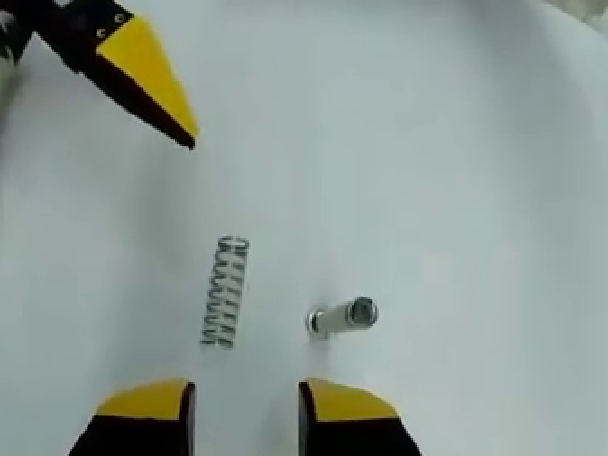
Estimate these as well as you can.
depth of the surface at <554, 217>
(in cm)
Roughly 24 cm

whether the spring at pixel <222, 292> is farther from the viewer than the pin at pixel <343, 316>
Yep

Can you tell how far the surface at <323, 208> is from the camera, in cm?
Roughly 20 cm

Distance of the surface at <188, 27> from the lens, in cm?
Roughly 23 cm

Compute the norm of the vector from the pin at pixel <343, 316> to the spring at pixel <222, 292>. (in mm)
Roughly 70 mm

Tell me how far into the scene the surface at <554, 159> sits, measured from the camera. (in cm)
Roughly 26 cm

